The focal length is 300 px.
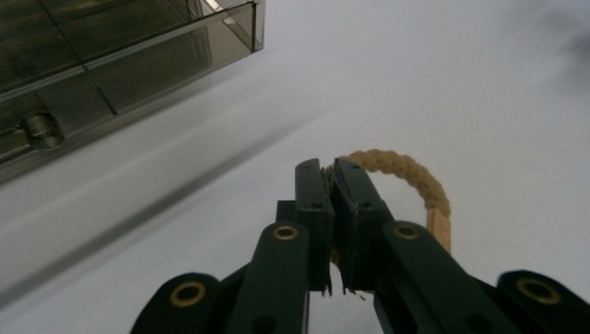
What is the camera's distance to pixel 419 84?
25.7 centimetres

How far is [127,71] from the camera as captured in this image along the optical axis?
0.381 feet

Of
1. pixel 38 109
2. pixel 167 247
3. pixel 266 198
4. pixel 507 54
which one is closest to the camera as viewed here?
pixel 38 109

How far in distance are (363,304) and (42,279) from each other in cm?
17.2

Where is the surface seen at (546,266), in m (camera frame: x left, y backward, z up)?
(-0.159, -0.189, -0.063)

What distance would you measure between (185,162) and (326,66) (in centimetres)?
14.0

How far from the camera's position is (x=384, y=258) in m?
0.070

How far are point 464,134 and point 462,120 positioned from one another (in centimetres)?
1.4

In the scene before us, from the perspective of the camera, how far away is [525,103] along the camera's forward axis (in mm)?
260

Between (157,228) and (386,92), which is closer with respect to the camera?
(157,228)

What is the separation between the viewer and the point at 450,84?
261 mm

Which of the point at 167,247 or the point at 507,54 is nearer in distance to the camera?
the point at 167,247

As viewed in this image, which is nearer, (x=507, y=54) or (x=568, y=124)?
(x=568, y=124)

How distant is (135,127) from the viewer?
0.207m

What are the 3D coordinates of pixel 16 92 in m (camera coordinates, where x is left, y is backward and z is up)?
(0.089, -0.096, 0.024)

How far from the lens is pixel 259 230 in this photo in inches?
7.17

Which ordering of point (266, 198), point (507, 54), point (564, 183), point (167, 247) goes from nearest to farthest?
point (167, 247) → point (266, 198) → point (564, 183) → point (507, 54)

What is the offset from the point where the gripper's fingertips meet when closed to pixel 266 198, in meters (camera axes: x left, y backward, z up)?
(0.028, -0.079, -0.012)

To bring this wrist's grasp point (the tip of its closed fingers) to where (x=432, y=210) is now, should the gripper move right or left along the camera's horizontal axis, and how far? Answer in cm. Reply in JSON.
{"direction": "right", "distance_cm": 3.3}

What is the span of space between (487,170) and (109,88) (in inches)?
9.45

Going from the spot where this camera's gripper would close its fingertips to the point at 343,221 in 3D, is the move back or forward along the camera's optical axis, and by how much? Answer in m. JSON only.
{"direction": "back", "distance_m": 0.030}

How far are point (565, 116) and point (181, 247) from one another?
0.322 m

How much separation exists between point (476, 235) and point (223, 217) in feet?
0.532

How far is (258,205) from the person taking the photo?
190mm

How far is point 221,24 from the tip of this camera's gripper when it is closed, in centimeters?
8.1

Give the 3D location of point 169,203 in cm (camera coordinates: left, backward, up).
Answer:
(7.7, -18.4, -2.2)

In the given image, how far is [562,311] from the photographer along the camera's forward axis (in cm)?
5.2
